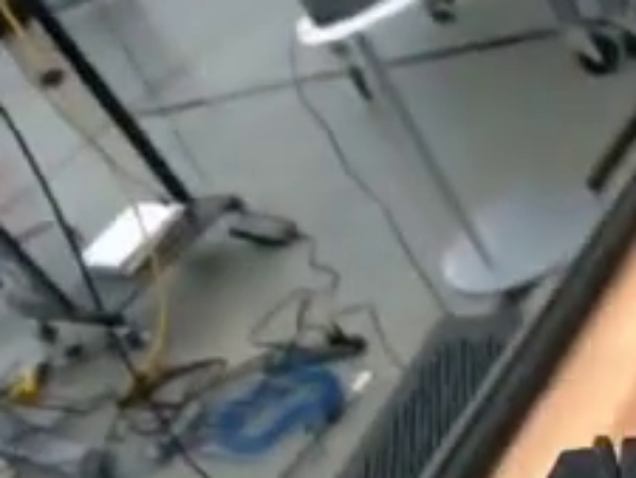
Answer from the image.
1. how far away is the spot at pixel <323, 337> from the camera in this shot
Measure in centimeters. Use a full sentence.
The distance from the camera to the spot at pixel <323, 337> is 217.8 cm.
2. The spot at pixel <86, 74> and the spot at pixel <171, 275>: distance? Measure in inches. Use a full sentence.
The spot at pixel <86, 74> and the spot at pixel <171, 275> are 25.4 in apart.
